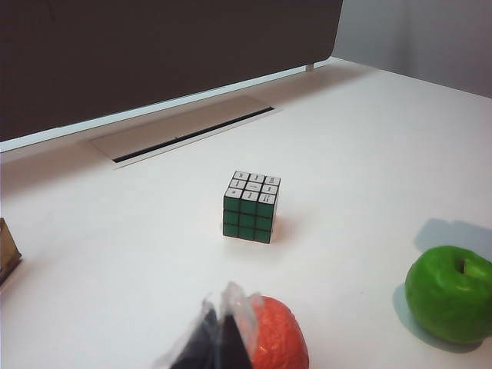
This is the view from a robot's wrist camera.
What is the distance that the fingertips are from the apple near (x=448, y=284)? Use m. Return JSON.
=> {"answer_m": 0.258}
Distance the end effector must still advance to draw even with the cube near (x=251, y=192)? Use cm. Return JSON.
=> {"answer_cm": 27.3}
